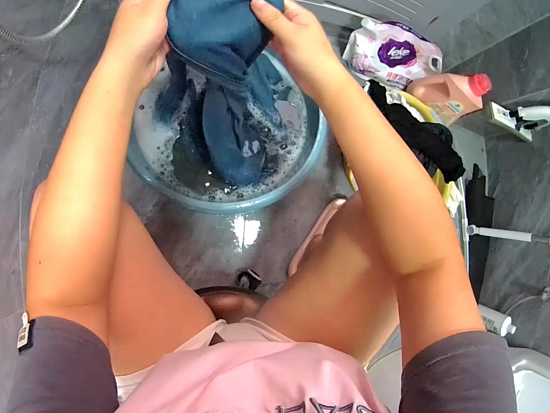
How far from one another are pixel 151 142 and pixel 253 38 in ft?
1.43

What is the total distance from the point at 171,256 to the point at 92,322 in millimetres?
512

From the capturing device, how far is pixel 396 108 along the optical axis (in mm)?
653

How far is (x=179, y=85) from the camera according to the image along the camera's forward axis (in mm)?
596

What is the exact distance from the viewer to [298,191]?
79.0 cm

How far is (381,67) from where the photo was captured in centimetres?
77.7

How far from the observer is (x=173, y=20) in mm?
213

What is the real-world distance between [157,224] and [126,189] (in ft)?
0.42

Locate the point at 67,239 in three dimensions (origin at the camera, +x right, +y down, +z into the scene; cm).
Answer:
(-17.3, 2.5, 19.2)

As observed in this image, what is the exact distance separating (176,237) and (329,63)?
608mm

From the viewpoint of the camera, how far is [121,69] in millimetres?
188

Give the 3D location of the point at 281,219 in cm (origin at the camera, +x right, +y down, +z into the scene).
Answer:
(1.6, 3.4, 77.6)

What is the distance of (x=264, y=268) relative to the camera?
2.455 feet

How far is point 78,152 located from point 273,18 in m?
0.22

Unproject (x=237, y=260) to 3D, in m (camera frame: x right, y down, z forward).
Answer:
(-0.099, 0.142, 0.738)

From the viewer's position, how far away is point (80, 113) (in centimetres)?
18.8

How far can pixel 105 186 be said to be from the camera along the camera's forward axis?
213 millimetres

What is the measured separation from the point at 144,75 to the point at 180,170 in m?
0.42
